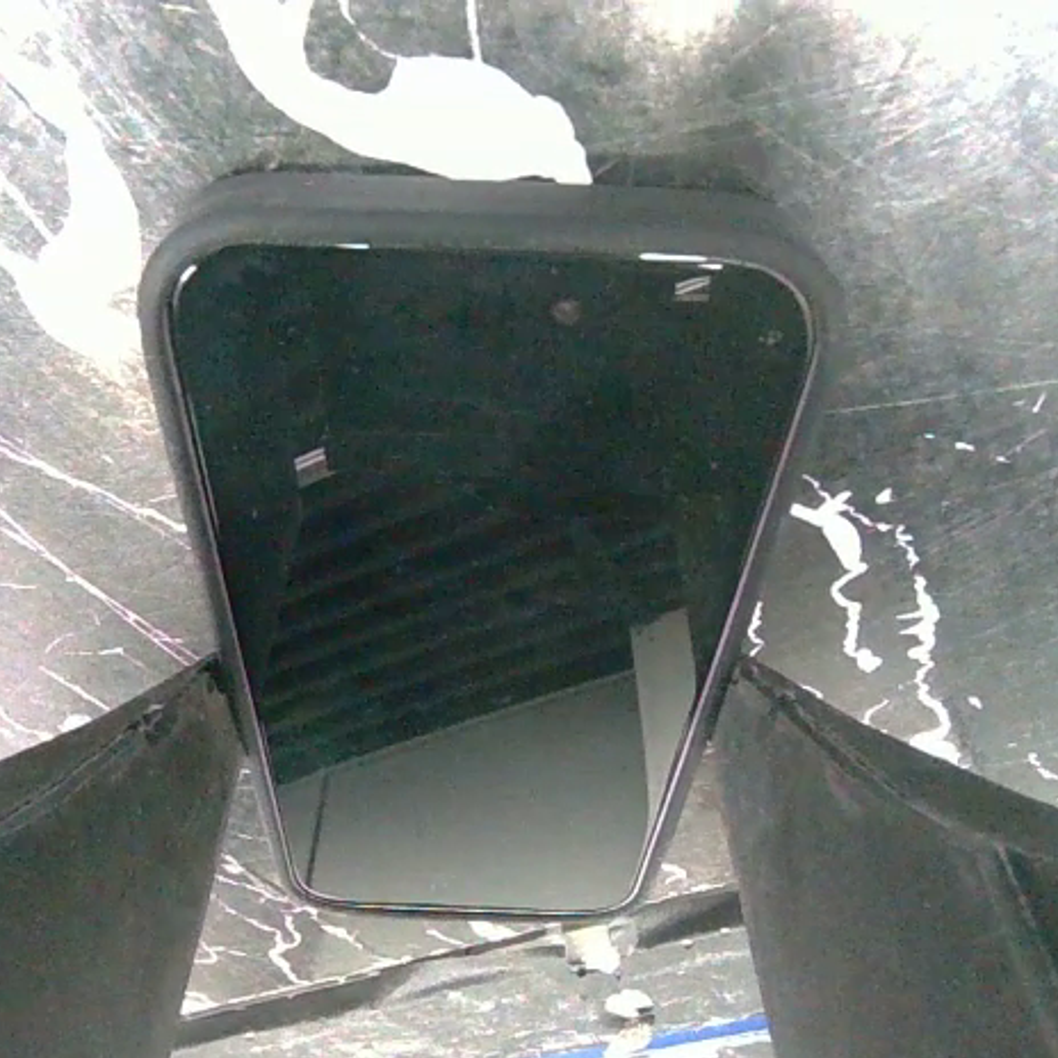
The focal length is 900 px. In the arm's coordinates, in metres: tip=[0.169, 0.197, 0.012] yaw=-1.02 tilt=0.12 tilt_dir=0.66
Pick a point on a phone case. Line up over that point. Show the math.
Phone case: at (293, 210)
Spot straight below the gripper: (475, 675)
Error right in the image ≈ -0.018 m
Error up in the image ≈ 0.079 m
Image right, in the arm's axes = (cos(yaw), sin(yaw)) = (cos(-1.02), sin(-1.02)) = (0.523, -0.852)
Image up, in the arm's axes = (-sin(yaw), cos(yaw)) = (0.852, 0.523)
Move = error right × image right + error up × image up = -0.018 × (0.523, -0.852) + 0.079 × (0.852, 0.523) = (0.058, 0.057) m
New position = tip + move = (0.169, 0.197) + (0.058, 0.057) = (0.227, 0.254) m
Distance to move = √(0.058² + 0.057²) = 0.081 m
Already lined up (within 0.02 m)? 0.081 ≥ 0.02, so no
